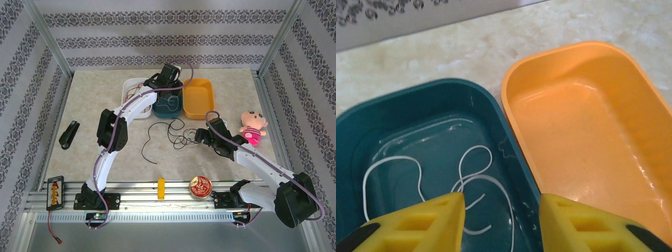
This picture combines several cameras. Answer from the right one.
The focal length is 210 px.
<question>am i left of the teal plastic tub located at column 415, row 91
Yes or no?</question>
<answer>no</answer>
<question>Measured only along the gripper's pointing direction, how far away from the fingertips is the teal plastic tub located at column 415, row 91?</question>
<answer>Around 124 mm to go.</answer>
